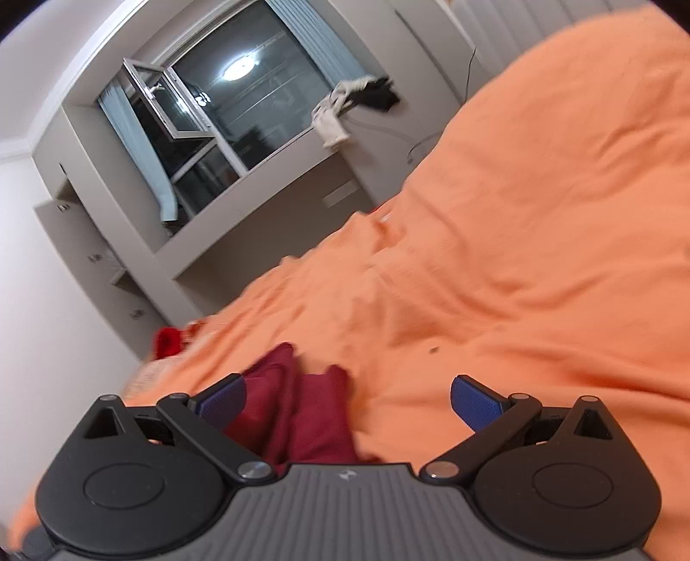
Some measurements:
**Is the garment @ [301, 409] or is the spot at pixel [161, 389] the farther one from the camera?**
The spot at pixel [161, 389]

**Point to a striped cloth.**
I'd need a view that shows the striped cloth, and this one doesn't.

